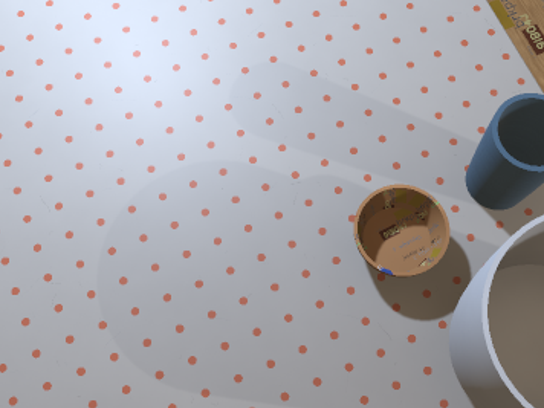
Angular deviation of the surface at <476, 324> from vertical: 0 degrees
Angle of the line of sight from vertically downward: 20 degrees
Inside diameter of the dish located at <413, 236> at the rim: 67 mm
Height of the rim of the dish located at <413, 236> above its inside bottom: 27 mm
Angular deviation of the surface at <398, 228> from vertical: 90 degrees
